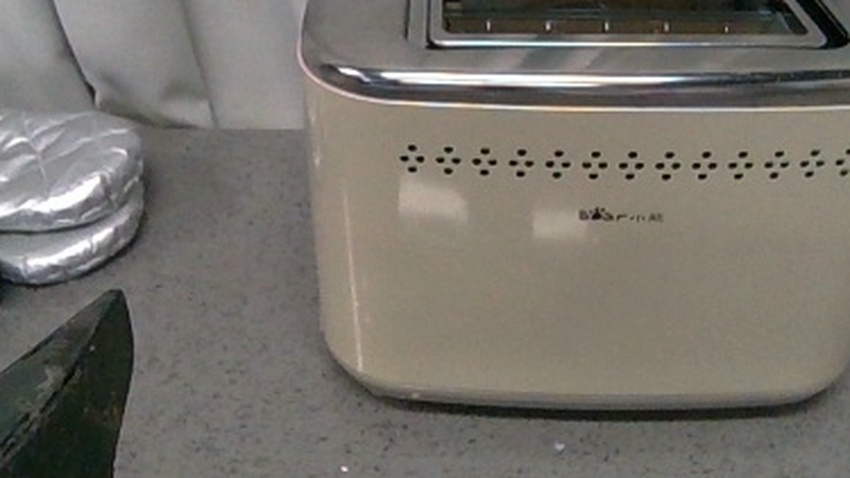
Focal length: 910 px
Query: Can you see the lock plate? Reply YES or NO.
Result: NO
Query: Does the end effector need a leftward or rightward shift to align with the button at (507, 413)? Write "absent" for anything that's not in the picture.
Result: absent
